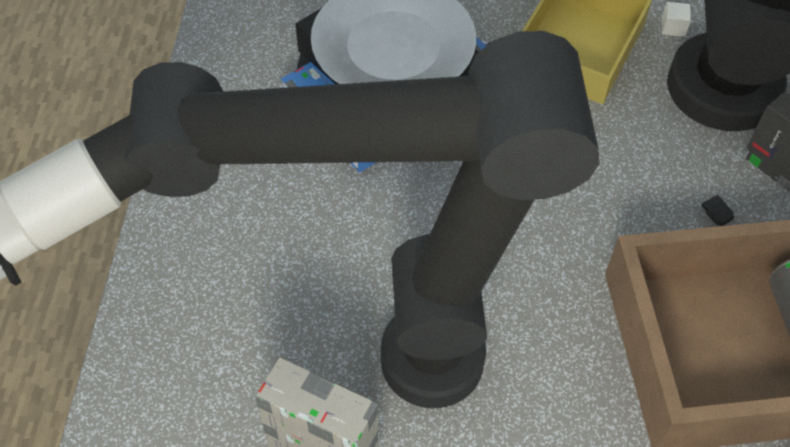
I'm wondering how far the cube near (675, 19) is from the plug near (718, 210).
0.275 m
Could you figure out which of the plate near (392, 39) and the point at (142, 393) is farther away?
the plate near (392, 39)
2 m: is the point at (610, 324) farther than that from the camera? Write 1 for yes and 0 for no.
0
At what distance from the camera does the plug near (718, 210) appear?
1.085 m
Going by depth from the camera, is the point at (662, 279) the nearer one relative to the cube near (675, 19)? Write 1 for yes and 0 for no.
1
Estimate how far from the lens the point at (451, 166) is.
1.132 m
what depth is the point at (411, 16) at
1.149 m
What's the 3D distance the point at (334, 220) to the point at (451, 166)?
0.150 m
